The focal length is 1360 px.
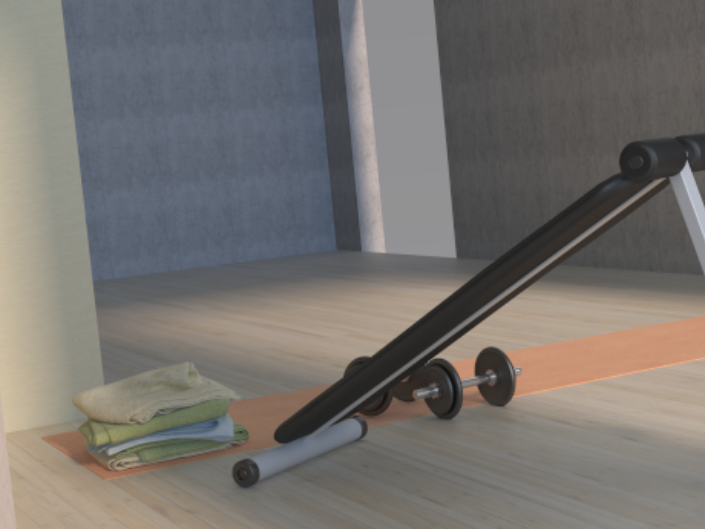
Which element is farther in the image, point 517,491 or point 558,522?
point 517,491

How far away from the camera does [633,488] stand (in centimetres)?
290

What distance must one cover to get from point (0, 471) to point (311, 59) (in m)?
9.70

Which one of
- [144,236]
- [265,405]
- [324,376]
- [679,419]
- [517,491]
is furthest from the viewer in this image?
[144,236]

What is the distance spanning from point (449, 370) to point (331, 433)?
43 centimetres

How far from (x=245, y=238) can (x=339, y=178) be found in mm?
835

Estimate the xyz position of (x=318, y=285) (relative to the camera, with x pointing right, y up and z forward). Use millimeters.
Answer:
(-195, -123, 7899)

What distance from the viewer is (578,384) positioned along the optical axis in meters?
4.14

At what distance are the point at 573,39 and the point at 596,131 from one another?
1.74ft

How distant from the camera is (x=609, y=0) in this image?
23.0 ft

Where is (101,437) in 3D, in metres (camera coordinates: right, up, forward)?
(-0.64, -0.44, 3.57)

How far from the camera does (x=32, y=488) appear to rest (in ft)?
11.6

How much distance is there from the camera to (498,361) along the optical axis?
3.90 metres

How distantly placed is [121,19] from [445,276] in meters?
3.48

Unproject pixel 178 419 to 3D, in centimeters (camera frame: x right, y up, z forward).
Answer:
(-45, -41, 363)

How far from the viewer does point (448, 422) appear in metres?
3.78

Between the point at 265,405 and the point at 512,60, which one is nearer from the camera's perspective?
the point at 265,405

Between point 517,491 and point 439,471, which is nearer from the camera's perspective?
point 517,491

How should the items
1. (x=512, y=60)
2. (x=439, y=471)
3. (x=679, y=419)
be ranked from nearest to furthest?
(x=439, y=471) < (x=679, y=419) < (x=512, y=60)

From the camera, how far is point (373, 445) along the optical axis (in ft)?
11.8

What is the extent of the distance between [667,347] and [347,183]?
5792 millimetres

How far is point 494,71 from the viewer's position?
8.12 m

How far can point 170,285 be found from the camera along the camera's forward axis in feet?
28.9
